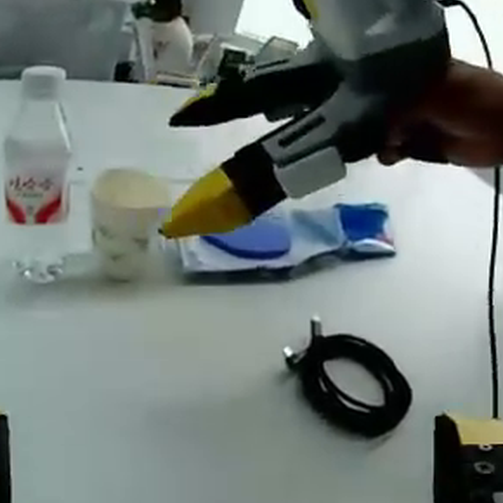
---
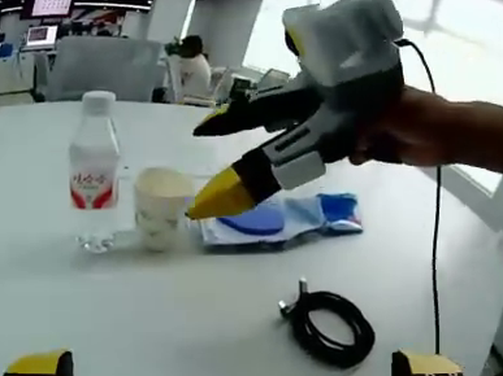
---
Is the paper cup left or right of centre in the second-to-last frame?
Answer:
left
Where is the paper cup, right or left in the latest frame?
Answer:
left
